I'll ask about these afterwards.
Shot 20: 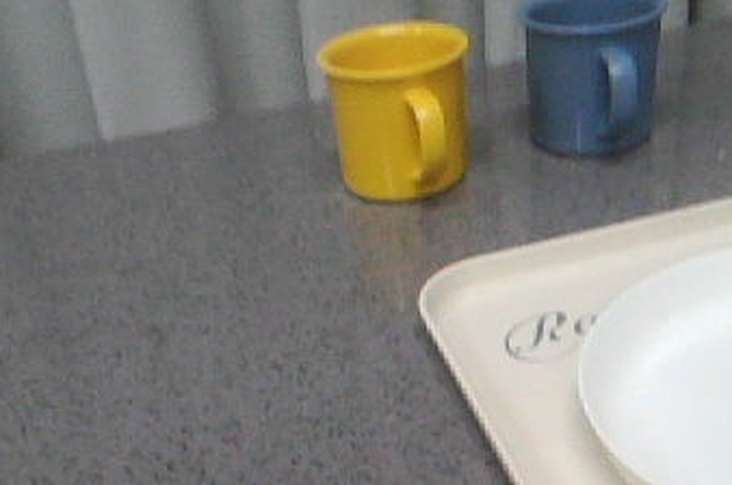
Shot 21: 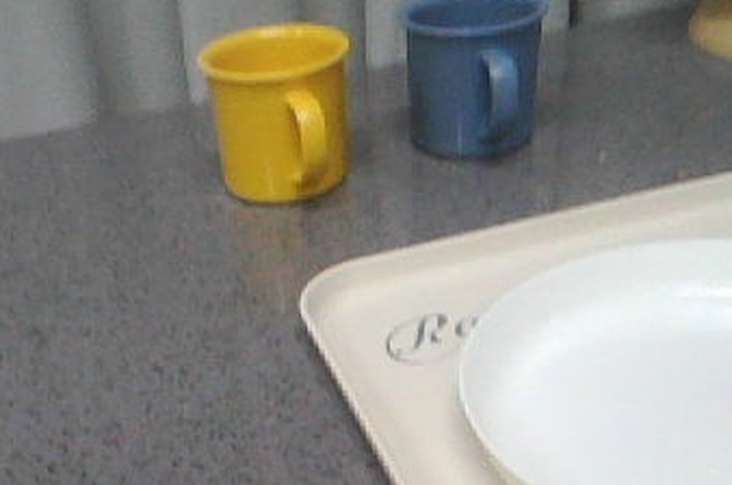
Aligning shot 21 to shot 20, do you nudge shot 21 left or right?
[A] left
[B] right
[B] right
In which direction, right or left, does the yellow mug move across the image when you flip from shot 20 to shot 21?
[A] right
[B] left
[B] left
